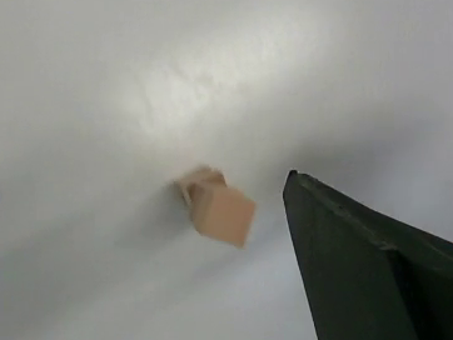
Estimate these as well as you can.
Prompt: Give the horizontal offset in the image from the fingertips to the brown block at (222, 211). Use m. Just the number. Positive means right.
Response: +0.048

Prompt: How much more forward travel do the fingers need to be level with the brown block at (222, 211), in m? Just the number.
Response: 0.075

